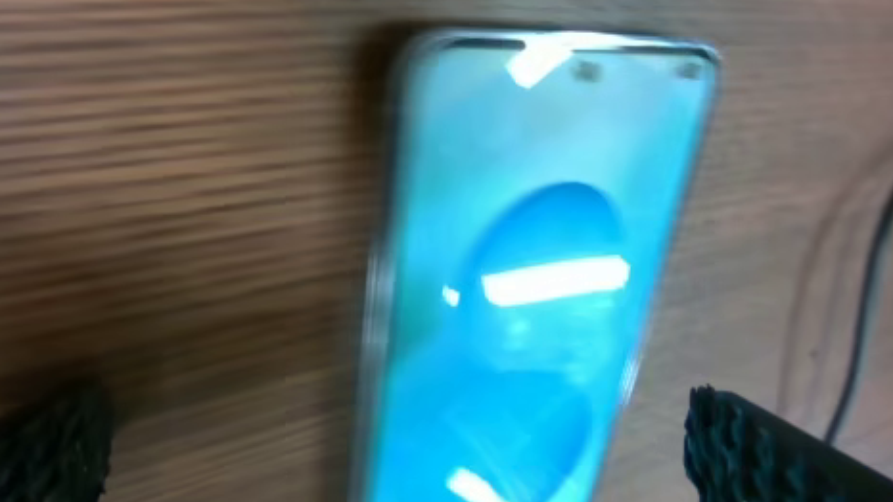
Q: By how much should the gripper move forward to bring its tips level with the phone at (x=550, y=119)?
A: Around 3.0 centimeters to go.
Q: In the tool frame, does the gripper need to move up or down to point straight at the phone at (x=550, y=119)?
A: Move the gripper up.
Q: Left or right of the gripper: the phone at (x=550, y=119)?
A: Right, that's it.
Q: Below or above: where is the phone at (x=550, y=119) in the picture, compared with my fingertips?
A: The phone at (x=550, y=119) appears above the fingertips in the picture.
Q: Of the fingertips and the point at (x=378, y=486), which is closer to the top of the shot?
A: The fingertips are nearer the top of the shot than the point at (x=378, y=486).
